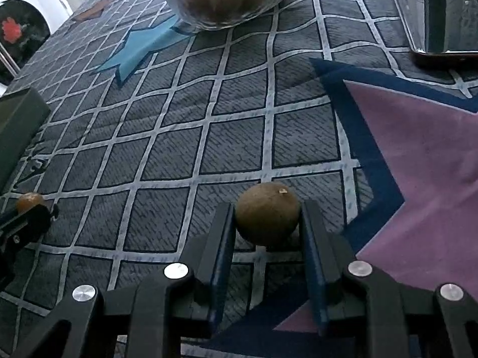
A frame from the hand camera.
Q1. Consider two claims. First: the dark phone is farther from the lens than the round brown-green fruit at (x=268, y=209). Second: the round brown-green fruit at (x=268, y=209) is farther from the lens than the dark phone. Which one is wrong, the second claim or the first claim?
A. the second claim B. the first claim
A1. A. the second claim

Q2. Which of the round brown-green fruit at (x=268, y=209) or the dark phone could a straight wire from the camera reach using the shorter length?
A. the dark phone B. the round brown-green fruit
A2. B. the round brown-green fruit

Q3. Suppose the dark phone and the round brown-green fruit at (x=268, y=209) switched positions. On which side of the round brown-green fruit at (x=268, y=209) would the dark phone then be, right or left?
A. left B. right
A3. A. left

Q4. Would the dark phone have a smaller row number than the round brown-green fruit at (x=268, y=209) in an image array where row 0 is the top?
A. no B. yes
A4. B. yes

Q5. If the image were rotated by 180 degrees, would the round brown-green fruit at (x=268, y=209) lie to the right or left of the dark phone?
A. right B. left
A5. A. right

